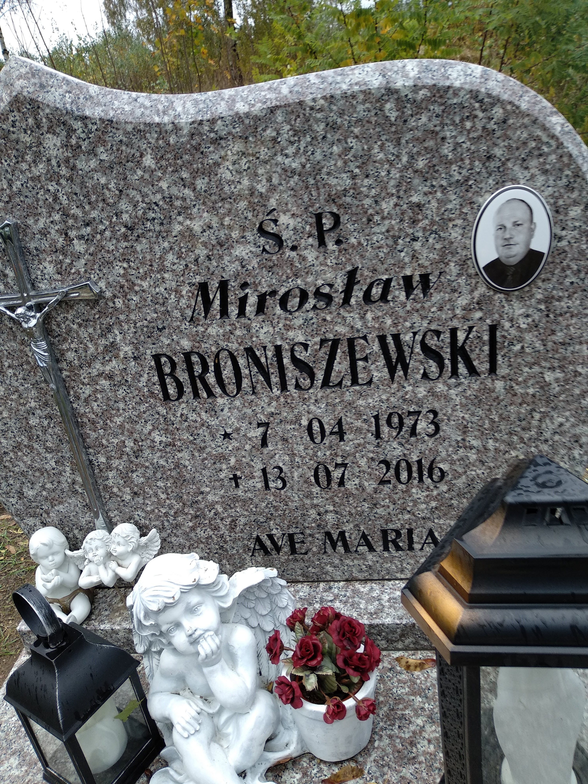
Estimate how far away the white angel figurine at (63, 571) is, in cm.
88.2
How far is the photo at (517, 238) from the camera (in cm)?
68.7
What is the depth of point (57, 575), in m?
0.84
